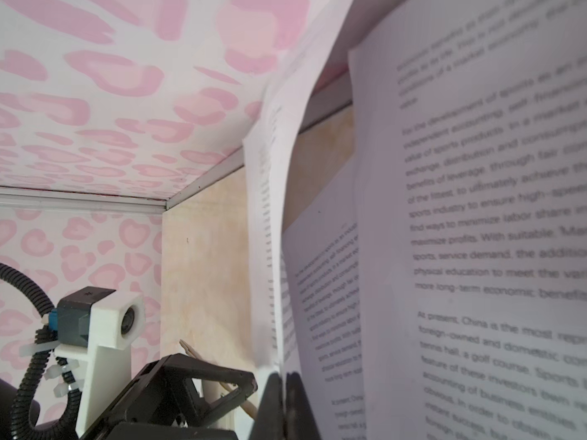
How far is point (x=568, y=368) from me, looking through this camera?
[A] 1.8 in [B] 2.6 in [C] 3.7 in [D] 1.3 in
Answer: C
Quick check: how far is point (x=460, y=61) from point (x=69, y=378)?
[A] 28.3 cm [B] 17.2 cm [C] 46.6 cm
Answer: A
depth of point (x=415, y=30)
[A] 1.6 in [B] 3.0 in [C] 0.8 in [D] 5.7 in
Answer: D
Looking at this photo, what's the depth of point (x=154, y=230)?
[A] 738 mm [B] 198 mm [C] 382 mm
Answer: A
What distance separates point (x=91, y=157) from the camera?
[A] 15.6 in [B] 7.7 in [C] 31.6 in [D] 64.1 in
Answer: A
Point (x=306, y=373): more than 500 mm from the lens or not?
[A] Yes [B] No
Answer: B
